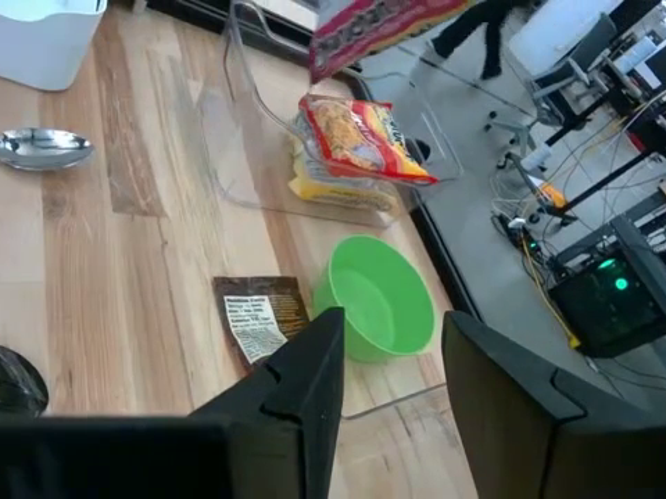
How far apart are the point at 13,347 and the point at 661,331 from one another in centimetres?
295.9

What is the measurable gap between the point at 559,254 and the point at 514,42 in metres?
2.469

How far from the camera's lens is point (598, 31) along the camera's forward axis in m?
3.248

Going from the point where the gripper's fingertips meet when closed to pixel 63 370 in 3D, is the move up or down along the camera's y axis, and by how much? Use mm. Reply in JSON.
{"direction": "down", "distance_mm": 51}

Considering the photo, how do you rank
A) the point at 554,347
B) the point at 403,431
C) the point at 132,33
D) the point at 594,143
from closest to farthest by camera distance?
the point at 403,431, the point at 132,33, the point at 554,347, the point at 594,143

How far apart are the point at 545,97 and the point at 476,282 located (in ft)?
6.523

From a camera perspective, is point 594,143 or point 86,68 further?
point 594,143

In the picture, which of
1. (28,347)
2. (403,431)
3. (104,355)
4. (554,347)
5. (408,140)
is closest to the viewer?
(28,347)

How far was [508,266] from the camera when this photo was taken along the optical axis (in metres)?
2.744

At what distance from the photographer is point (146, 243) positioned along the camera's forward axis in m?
0.342

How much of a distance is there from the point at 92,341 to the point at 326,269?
17.6 cm

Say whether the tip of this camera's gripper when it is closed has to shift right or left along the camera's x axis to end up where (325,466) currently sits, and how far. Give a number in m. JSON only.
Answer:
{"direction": "left", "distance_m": 0.017}

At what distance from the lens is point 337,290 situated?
42.6cm

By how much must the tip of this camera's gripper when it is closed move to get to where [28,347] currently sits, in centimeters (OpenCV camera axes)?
(-18.8, 3.7, 15.4)

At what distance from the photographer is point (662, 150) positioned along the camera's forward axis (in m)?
2.830

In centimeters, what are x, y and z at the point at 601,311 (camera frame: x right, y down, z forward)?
(161.3, 37.1, 261.3)

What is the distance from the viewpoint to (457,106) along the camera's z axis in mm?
3816

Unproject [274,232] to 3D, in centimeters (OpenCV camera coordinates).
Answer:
(-5.5, -1.6, 42.7)

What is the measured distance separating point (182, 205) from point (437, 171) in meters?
0.278

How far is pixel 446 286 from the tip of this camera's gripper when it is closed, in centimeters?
44.9

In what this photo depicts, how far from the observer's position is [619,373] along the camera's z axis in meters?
2.704

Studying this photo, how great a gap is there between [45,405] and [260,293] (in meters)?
0.166

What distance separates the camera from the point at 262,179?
16.02 inches

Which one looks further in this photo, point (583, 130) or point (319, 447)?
point (583, 130)

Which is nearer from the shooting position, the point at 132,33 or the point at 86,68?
the point at 86,68

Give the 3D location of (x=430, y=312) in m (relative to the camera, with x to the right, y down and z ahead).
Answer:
(0.093, 0.060, 0.422)

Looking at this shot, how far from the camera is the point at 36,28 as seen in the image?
32.0 centimetres
